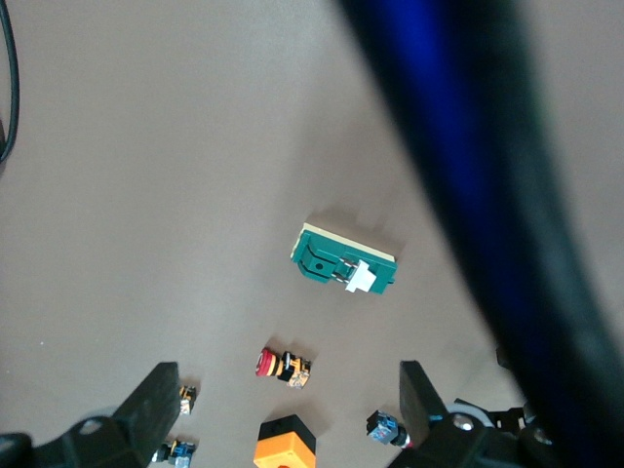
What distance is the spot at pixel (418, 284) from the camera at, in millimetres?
481 millimetres.
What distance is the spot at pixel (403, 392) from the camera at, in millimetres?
143 millimetres.
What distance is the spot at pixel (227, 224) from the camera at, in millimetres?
454 millimetres.
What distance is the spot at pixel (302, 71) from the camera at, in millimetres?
368 millimetres.
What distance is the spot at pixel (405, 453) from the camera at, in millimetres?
86 millimetres.
